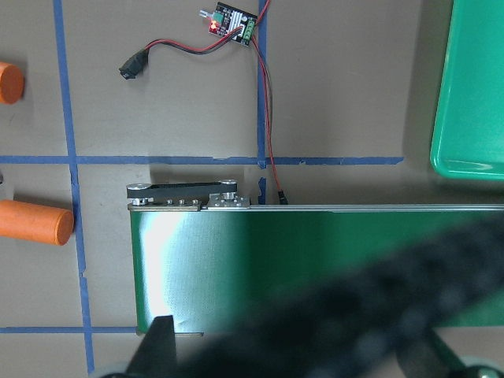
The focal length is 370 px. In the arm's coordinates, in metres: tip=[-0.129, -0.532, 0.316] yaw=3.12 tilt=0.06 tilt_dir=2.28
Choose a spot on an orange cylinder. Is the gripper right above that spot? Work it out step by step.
Orange cylinder: pixel (25, 220)
Going straight down, the gripper lands at: (256, 204)
Offset right in the image ≈ -0.276 m
Offset up in the image ≈ -0.017 m
Image right, in the arm's axes = (cos(yaw), sin(yaw)) = (cos(3.12), sin(3.12)) = (-1.000, 0.022)
Image up, in the arm's axes = (-sin(yaw), cos(yaw)) = (-0.022, -1.000)
Move = offset right · image right + offset up · image up = -0.276 · (-1.000, 0.022) + (-0.017) · (-0.022, -1.000) = (0.276, 0.011) m
Goal = tip + move = (-0.129, -0.532) + (0.276, 0.011) = (0.147, -0.521) m
Length of the move = √(0.276² + 0.011²) = 0.276 m
Lined up (within 0.02 m)? 0.276 ≥ 0.02, so no
